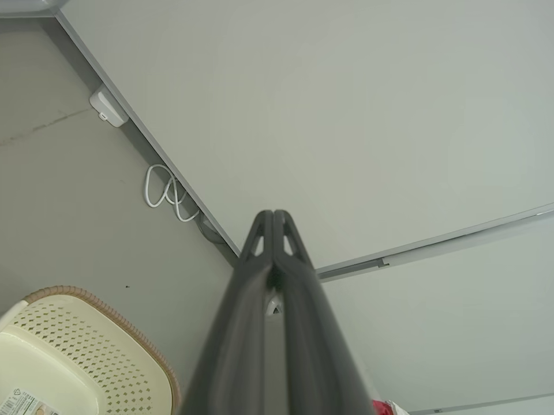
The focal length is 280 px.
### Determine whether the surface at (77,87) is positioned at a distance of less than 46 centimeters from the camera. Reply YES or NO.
NO

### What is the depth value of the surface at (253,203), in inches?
Approx. 32.1 inches

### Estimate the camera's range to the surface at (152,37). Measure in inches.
Approx. 23.2 inches

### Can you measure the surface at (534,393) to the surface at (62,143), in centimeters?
Approx. 196.7 centimeters

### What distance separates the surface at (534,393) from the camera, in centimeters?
Approx. 119.2 centimeters

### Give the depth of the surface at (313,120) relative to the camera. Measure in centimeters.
Approx. 66.2 centimeters

